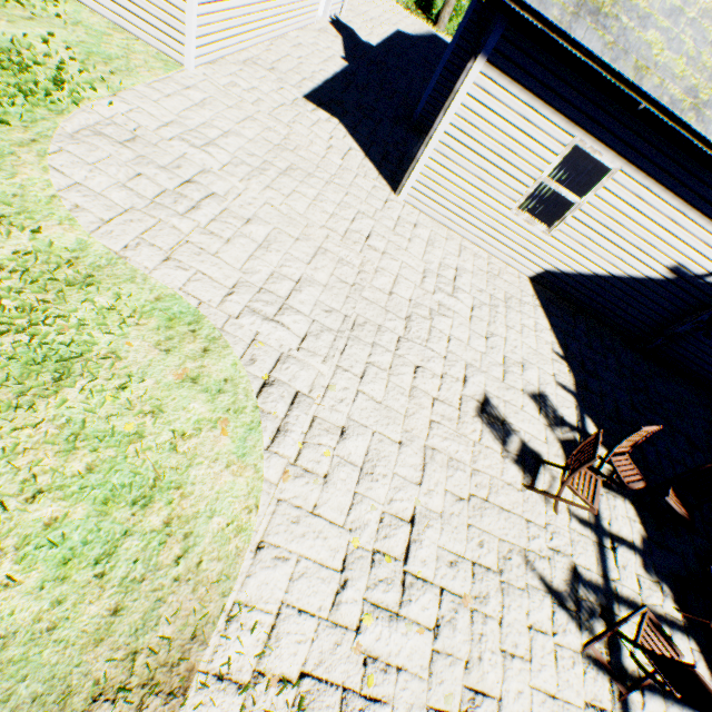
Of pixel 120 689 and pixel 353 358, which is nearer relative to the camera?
pixel 120 689

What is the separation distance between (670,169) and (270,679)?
8974 millimetres

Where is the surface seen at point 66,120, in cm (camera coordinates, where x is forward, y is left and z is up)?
(506, 412, 335)

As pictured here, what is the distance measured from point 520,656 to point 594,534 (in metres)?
2.18

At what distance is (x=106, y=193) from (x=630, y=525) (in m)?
8.83

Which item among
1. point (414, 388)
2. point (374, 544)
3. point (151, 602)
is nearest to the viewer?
point (151, 602)

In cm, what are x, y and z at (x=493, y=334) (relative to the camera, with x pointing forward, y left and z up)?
(655, -253, 40)

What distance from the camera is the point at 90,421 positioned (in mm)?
3279

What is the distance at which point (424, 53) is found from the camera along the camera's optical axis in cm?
1515

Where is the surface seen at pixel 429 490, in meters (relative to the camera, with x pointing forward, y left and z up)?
(4.33, -0.90, -1.63)

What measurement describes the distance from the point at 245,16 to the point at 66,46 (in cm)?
385

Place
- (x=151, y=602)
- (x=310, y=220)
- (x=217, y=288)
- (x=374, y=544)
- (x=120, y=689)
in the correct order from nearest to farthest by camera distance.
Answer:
(x=120, y=689), (x=151, y=602), (x=374, y=544), (x=217, y=288), (x=310, y=220)

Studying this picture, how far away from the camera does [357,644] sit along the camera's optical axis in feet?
10.5

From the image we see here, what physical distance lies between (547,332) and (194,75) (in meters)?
8.78

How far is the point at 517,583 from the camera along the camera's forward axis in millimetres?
4152

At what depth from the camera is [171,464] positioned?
3.36 metres

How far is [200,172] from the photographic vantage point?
5625 mm

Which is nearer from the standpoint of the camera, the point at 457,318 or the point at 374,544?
the point at 374,544

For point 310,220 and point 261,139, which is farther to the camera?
point 261,139

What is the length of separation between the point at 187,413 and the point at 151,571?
1.39 meters

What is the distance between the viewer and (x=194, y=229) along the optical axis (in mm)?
4961

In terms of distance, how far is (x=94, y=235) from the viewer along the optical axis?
14.1ft

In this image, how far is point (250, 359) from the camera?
4.26 meters
